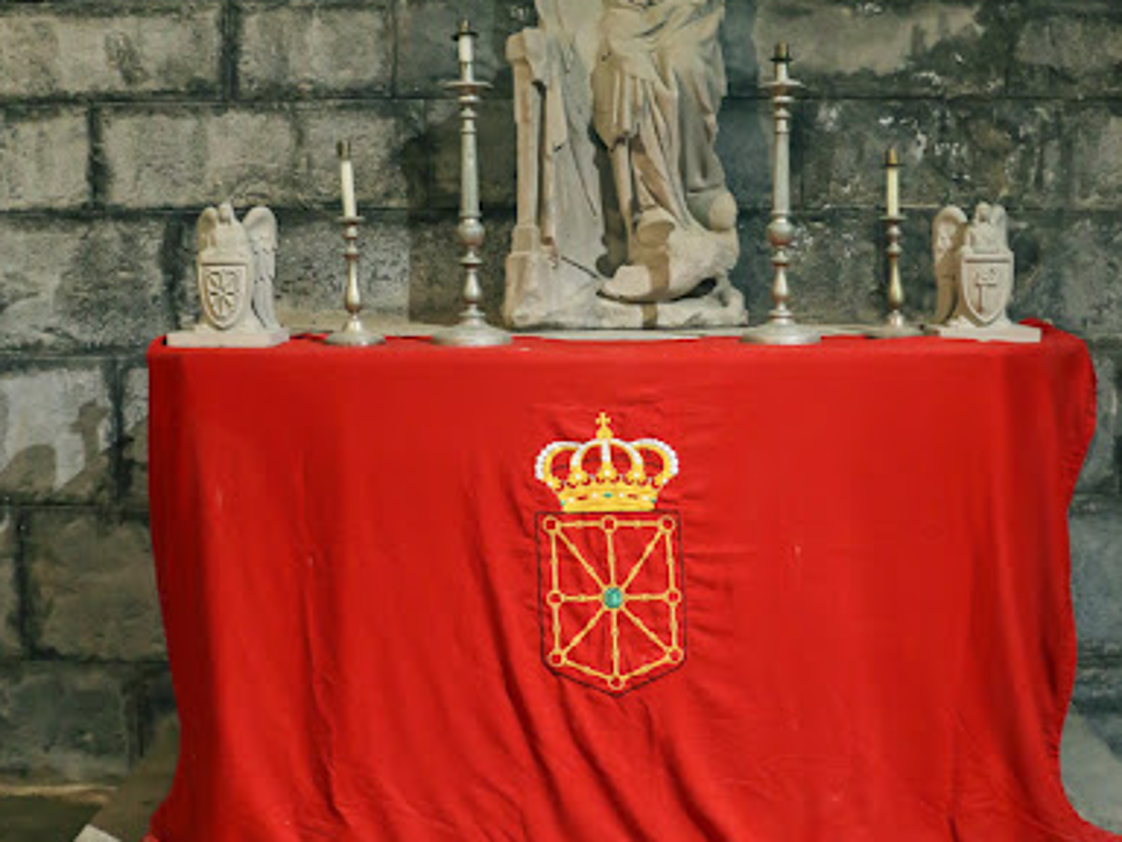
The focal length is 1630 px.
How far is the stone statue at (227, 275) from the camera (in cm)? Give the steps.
Opposite edges: (227, 201), (227, 347)
Physical span ≈ 29.8 cm
Span in pixels = 347 - 201 = 146 px
Depth = focal length × physical span / span in pixels = 1630 × 29.8 / 146 = 332.7 cm
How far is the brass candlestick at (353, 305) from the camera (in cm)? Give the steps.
Opposite edges: (358, 217), (343, 347)
Physical span ≈ 27.2 cm
Span in pixels = √((358 - 343)² + (347 - 217)²) = 131 px
Depth = focal length × physical span / span in pixels = 1630 × 27.2 / 131 = 338.4 cm
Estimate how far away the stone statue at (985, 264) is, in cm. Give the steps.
Opposite edges: (984, 201), (984, 341)
Physical span ≈ 28.6 cm
Span in pixels = 341 - 201 = 140 px
Depth = focal length × physical span / span in pixels = 1630 × 28.6 / 140 = 333.0 cm
